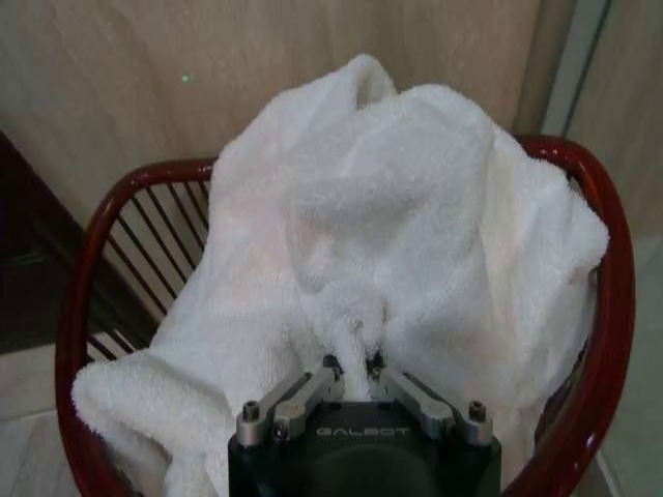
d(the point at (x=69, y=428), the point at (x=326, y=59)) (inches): 12
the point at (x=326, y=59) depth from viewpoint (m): 0.32
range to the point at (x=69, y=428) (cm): 22
